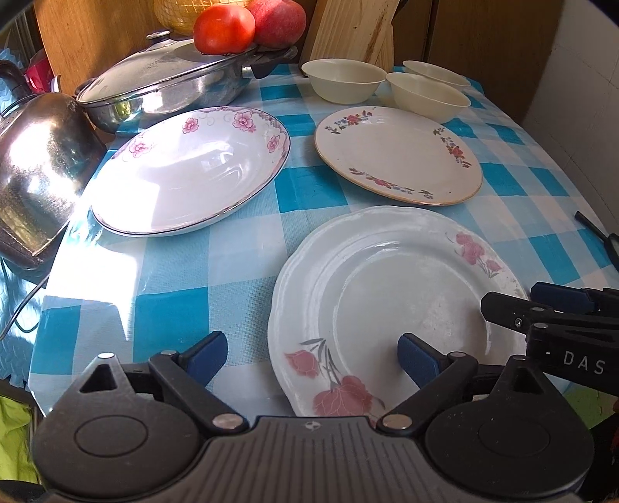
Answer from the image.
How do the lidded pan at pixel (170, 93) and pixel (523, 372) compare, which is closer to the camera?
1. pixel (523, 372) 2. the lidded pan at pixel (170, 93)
1
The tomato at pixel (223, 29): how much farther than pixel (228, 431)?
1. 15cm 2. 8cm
1
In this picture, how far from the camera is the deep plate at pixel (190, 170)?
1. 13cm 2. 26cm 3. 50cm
2
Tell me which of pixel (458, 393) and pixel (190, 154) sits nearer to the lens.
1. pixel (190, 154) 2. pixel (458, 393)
2
